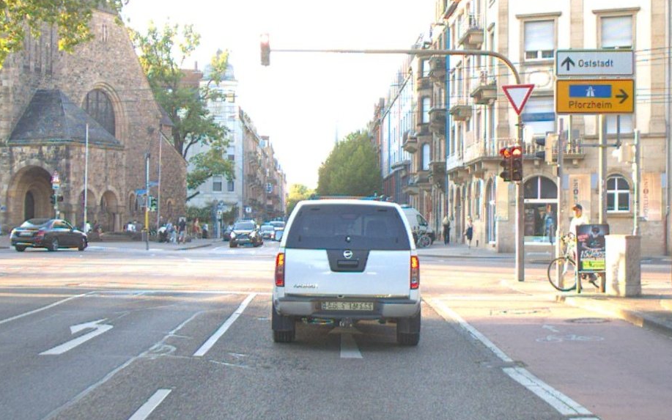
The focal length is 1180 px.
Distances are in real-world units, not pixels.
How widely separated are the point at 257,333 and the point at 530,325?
406cm

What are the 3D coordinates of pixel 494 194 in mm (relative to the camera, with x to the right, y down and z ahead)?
(8244, -771, 61277)

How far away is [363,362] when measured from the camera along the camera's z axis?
13.1 m

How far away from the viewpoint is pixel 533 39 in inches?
2368

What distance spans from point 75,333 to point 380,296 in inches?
179

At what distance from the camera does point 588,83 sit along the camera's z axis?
2235 centimetres

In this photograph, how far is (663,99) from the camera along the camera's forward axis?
5726 centimetres

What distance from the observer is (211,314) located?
1890 cm

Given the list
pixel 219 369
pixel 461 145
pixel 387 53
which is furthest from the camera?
pixel 461 145

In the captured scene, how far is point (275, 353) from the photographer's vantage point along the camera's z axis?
1382 cm

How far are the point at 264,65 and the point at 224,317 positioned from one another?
1380 centimetres

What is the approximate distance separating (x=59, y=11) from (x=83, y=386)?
74.8ft

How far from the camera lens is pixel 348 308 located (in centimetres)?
1410

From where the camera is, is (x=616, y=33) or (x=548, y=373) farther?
(x=616, y=33)

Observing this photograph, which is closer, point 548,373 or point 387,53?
point 548,373

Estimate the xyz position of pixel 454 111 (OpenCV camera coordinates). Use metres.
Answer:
(7.36, -5.85, 73.29)

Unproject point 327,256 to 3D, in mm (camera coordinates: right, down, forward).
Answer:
(-102, 529, 14128)

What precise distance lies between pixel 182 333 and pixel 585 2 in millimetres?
46688

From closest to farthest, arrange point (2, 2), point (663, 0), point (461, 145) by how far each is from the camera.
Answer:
point (2, 2) < point (663, 0) < point (461, 145)

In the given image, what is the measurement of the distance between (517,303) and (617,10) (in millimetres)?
39737

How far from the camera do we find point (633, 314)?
1734cm

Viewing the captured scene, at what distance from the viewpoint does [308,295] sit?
14.2 m
